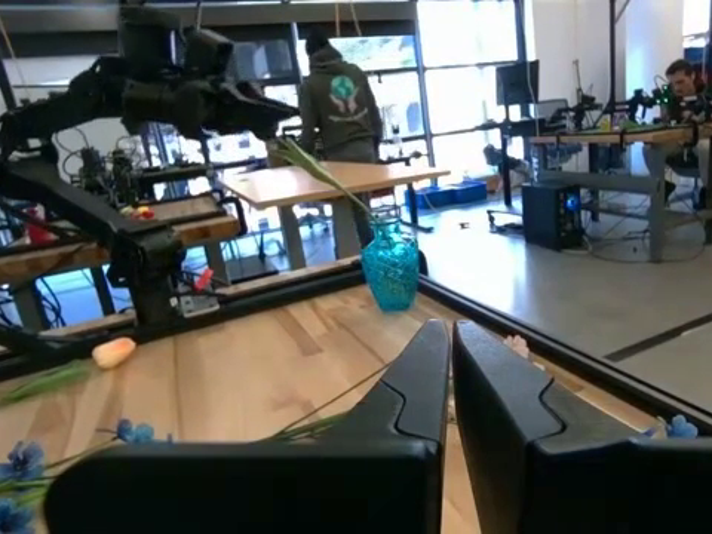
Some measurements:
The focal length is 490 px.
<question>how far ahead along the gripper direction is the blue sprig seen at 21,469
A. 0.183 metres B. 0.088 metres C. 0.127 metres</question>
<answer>A</answer>
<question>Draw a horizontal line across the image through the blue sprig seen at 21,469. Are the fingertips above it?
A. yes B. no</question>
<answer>A</answer>
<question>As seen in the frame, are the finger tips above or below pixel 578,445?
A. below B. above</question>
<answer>B</answer>
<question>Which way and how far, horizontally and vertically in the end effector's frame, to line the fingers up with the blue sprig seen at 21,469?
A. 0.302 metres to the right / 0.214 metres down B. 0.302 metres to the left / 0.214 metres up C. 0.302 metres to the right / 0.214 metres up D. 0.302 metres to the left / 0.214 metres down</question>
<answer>D</answer>
